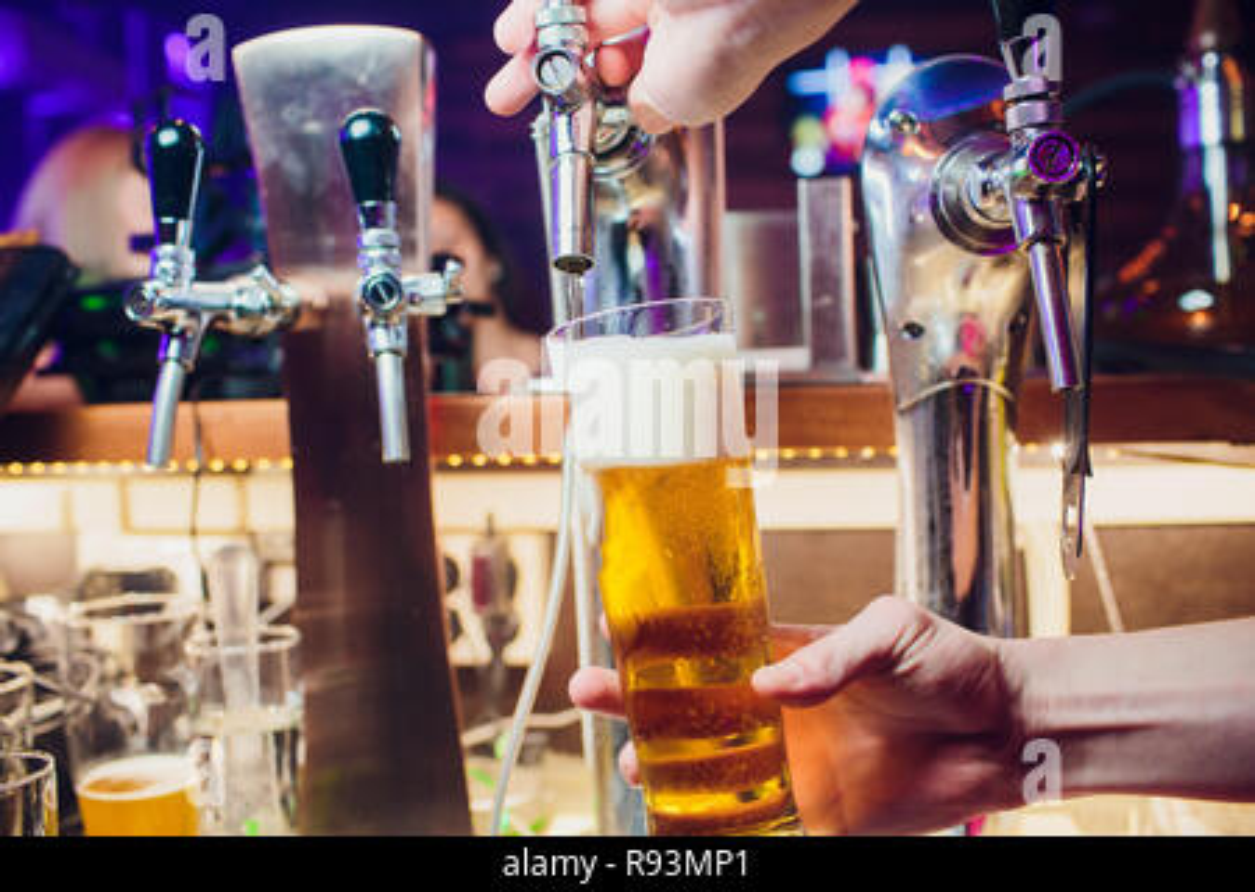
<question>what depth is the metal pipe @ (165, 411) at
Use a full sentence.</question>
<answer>The range from the camera to the metal pipe @ (165, 411) is 82.3 centimeters.</answer>
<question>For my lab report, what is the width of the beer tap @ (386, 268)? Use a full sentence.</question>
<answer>The beer tap @ (386, 268) is roughly 5.4 centimeters across.</answer>
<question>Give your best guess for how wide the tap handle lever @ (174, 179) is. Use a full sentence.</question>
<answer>To fit around the tap handle lever @ (174, 179), the fingers should spread 2.7 centimeters.</answer>
